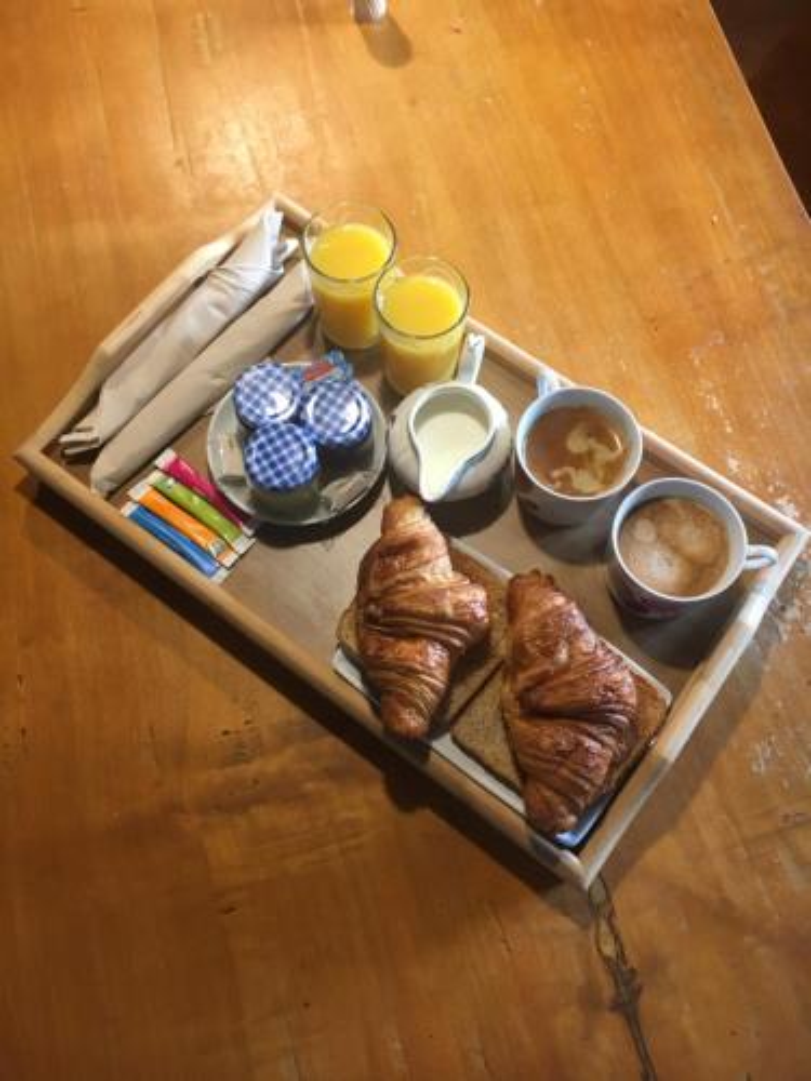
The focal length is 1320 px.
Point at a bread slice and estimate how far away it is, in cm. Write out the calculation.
Pixel: (498, 746)
Edges: (453, 738), (662, 721)
Span in pixels = sqrt((662 - 453)**2 + (738 - 721)**2) = 210 px
Actual span ~ 12.4 cm
Depth = focal length * actual span / span in pixels = 1320 * 12.4 / 210 = 77.9 cm
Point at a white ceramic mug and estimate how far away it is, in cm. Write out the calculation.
Pixel: (721, 515)
Edges: (608, 582), (742, 522)
Span in pixels = sqrt((742 - 608)**2 + (582 - 522)**2) = 147 px
Actual span ~ 8.8 cm
Depth = focal length * actual span / span in pixels = 1320 * 8.8 / 147 = 79.0 cm
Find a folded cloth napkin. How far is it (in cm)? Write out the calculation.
Pixel: (184, 334)
Edges: (68, 452), (282, 215)
Span in pixels = sqrt((282 - 68)**2 + (452 - 215)**2) = 319 px
Actual span ~ 21.4 cm
Depth = focal length * actual span / span in pixels = 1320 * 21.4 / 319 = 88.6 cm
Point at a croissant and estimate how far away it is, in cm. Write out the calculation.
Pixel: (563, 703)
Edges: (546, 576), (576, 822)
Span in pixels = sqrt((576 - 546)**2 + (822 - 576)**2) = 248 px
Actual span ~ 14.1 cm
Depth = focal length * actual span / span in pixels = 1320 * 14.1 / 248 = 75.0 cm
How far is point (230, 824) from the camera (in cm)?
78.8
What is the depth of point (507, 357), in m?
0.874
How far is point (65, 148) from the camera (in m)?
0.977
